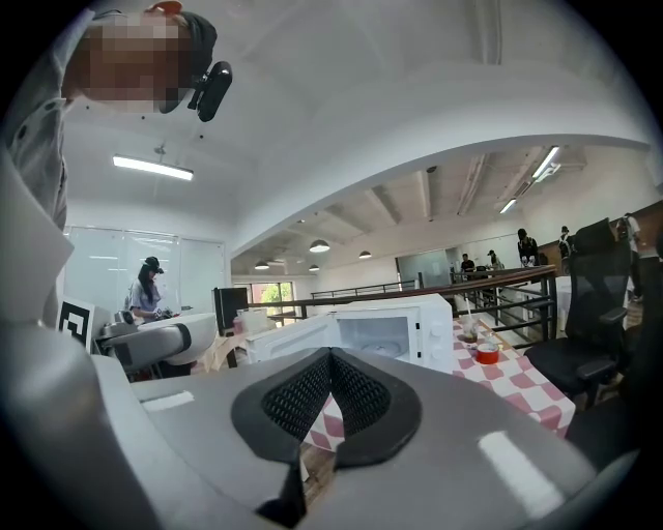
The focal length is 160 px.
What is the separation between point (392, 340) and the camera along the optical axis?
72.2cm

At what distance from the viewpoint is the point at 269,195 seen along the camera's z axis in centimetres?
250.2

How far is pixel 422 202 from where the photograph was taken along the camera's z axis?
15.848ft

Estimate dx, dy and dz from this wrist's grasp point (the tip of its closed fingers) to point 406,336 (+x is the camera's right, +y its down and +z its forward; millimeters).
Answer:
(368, 284, 572)

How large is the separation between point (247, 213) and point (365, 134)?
2.675 meters

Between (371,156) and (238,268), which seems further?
(238,268)

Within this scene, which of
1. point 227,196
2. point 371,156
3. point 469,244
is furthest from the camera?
point 469,244

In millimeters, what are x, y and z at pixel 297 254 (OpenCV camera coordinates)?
(-1376, -530, 6215)

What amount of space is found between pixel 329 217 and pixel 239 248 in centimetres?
310.3

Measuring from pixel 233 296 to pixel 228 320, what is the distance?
1.008ft

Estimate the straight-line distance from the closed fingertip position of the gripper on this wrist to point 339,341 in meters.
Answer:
0.592

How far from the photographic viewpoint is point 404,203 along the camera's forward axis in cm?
496.4

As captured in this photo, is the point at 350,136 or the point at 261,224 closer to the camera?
the point at 350,136

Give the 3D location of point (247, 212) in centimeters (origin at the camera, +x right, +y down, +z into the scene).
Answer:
(-179.5, -115.7, 298.1)

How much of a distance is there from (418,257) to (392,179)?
4957 mm

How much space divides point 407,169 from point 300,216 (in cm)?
152.3

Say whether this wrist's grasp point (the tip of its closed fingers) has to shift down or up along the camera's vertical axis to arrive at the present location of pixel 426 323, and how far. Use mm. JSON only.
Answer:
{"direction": "down", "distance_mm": 128}

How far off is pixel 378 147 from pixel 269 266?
545.2 cm

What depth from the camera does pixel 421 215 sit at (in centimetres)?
561.8

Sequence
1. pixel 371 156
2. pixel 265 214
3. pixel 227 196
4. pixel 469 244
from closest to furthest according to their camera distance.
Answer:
pixel 371 156 < pixel 265 214 < pixel 227 196 < pixel 469 244

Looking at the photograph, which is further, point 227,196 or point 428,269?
point 428,269

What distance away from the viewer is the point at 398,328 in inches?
28.07

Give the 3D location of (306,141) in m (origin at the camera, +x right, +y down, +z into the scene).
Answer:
(-0.401, -1.964, 2.034)

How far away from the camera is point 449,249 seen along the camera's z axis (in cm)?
500.3

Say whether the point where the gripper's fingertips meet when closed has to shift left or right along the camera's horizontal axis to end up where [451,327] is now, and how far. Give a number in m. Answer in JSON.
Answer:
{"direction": "right", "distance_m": 0.382}

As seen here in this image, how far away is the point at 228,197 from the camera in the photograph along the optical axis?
3.287 m

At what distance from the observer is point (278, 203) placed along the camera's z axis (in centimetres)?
234.2
